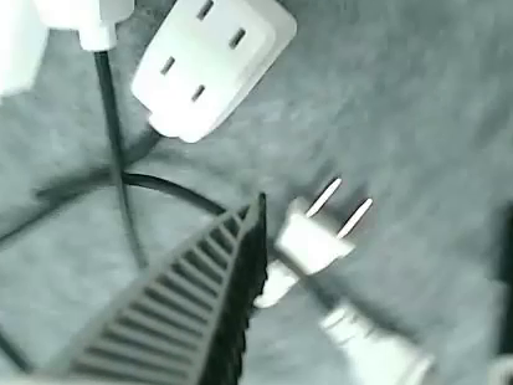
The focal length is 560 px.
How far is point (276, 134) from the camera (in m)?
0.17
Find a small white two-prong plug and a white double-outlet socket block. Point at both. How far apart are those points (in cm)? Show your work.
Small white two-prong plug: at (309, 239), depth ≈ 17.7 cm
White double-outlet socket block: at (210, 54), depth ≈ 15.1 cm
Difference in the image plane ≈ 6.1 cm
Depth difference = 17.7 - 15.1 = 2.6 cm
Total distance = √(difference in the image plane² + depth difference²) = √(6.1² + 2.6²) = 6.6 cm
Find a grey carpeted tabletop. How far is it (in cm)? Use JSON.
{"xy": [465, 80], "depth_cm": 15.8}
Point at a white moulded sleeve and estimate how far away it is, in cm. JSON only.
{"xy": [376, 366], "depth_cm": 19.1}
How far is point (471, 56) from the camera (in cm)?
15.6
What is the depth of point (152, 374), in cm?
7.8
